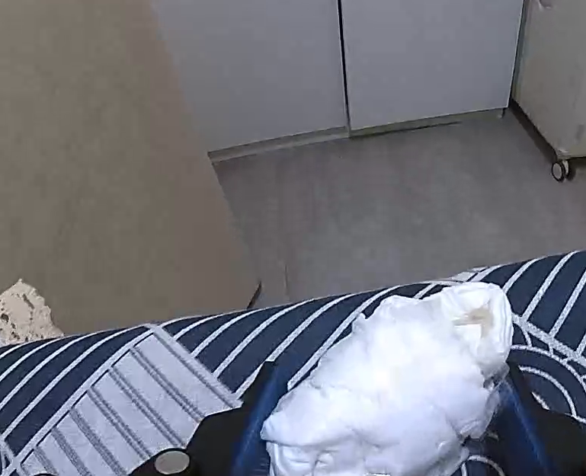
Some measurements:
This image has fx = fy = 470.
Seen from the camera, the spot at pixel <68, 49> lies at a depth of 380 mm.
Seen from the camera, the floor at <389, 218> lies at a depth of 1204 mm.
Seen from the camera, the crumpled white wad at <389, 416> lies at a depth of 84 mm.
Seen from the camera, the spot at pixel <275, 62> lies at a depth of 1209 mm.
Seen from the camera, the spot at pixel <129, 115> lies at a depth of 520 mm.
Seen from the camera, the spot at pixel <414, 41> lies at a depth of 1182 mm.
